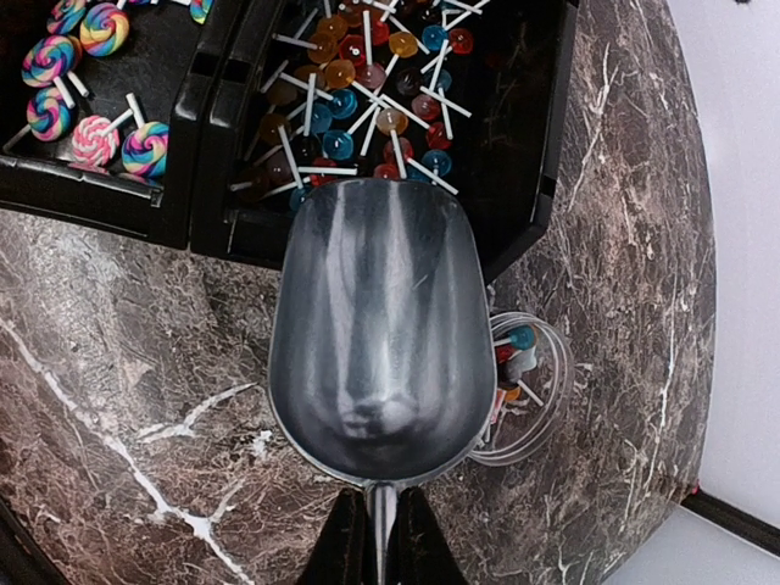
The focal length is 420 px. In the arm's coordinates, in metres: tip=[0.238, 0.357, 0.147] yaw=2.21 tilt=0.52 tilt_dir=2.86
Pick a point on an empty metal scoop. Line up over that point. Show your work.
Empty metal scoop: pixel (379, 330)
Going straight down, the gripper lands at: (276, 360)
Error right in the image ≈ 0.005 m
Error up in the image ≈ 0.041 m
Image right, in the arm's axes = (cos(yaw), sin(yaw)) = (cos(2.21), sin(2.21)) = (-0.597, 0.803)
Image up, in the arm's axes = (-sin(yaw), cos(yaw)) = (-0.803, -0.597)
Move = error right · image right + error up · image up = 0.005 · (-0.597, 0.803) + 0.041 · (-0.803, -0.597) = (-0.036, -0.020) m
New position = tip + move = (0.238, 0.357) + (-0.036, -0.020) = (0.202, 0.337) m
Distance to move = √((-0.036)² + (-0.020)²) = 0.041 m
Lined up to begin with (within 0.02 m)? 0.041 ≥ 0.02, so no
